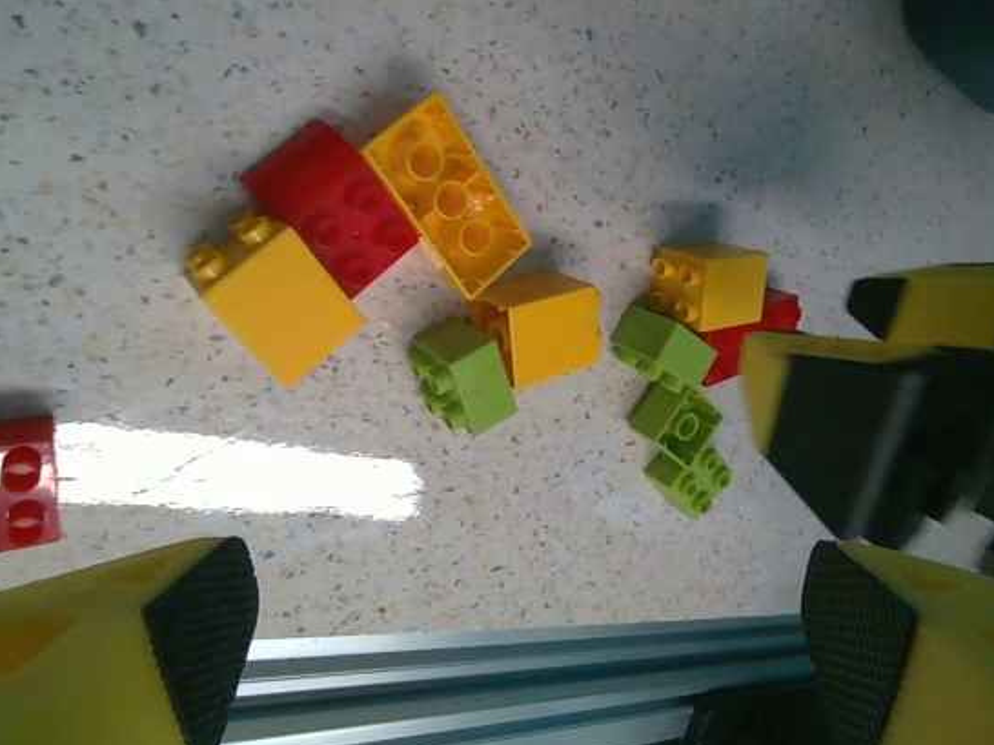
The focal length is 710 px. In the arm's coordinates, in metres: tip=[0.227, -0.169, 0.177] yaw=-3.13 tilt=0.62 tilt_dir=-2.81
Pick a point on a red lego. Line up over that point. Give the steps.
Red lego: pixel (314, 181)
Spot straight below the gripper: (262, 323)
Error right in the image ≈ 0.022 m
Error up in the image ≈ 0.038 m
Image right, in the arm's axes = (cos(yaw), sin(yaw)) = (cos(-3.13), sin(-3.13)) = (-1.000, -0.012)
Image up, in the arm's axes = (-sin(yaw), cos(yaw)) = (0.012, -1.000)
Move = error right × image right + error up × image up = 0.022 × (-1.000, -0.012) + 0.038 × (0.012, -1.000) = (-0.022, -0.038) m
Target = tip + move = (0.227, -0.169) + (-0.022, -0.038) = (0.205, -0.207) m
Distance to move = √((-0.022)² + (-0.038)²) = 0.044 m
Already lined up (within 0.02 m)? 0.044 ≥ 0.02, so no
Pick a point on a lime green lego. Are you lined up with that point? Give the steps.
Lime green lego: pixel (456, 361)
Spot straight below the gripper: (262, 323)
Error right in the image ≈ 0.062 m
Error up in the image ≈ -0.024 m
Image right, in the arm's axes = (cos(yaw), sin(yaw)) = (cos(-3.13), sin(-3.13)) = (-1.000, -0.012)
Image up, in the arm's axes = (-sin(yaw), cos(yaw)) = (0.012, -1.000)
Move = error right × image right + error up × image up = 0.062 × (-1.000, -0.012) + (-0.024) × (0.012, -1.000) = (-0.062, 0.023) m
Target = tip + move = (0.227, -0.169) + (-0.062, 0.023) = (0.165, -0.146) m
Distance to move = √((-0.062)² + 0.023²) = 0.066 m
Lined up (within 0.02 m)? 0.066 ≥ 0.02, so no
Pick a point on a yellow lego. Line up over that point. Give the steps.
Yellow lego: pixel (423, 157)
Spot straight below the gripper: (262, 323)
Error right in the image ≈ 0.059 m
Error up in the image ≈ 0.043 m
Image right, in the arm's axes = (cos(yaw), sin(yaw)) = (cos(-3.13), sin(-3.13)) = (-1.000, -0.012)
Image up, in the arm's axes = (-sin(yaw), cos(yaw)) = (0.012, -1.000)
Move = error right × image right + error up × image up = 0.059 × (-1.000, -0.012) + 0.043 × (0.012, -1.000) = (-0.058, -0.044) m
Target = tip + move = (0.227, -0.169) + (-0.058, -0.044) = (0.169, -0.213) m
Distance to move = √((-0.058)² + (-0.044)²) = 0.073 m
Already lined up (within 0.02 m)? 0.073 ≥ 0.02, so no
